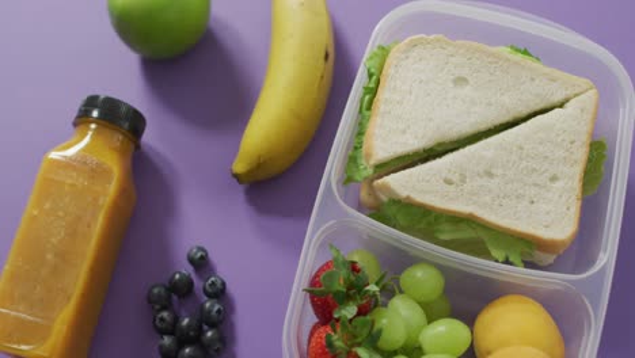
The vector from the green grape at pixel [409, 317] to the strawberry at pixel [341, 290] has a length of 5 centimetres.
The z-distance from the camera to the green grape at pixel [409, 317] is 55 centimetres.
The distance separating the sandwich half at pixel [447, 101] and the green lettuce leaf at pixel [453, 232] is roughly 8 centimetres.
The sandwich half at pixel [447, 101] lies at roughly 59 centimetres from the camera.
The z-distance from the camera to the black bottle cap is 58 centimetres.
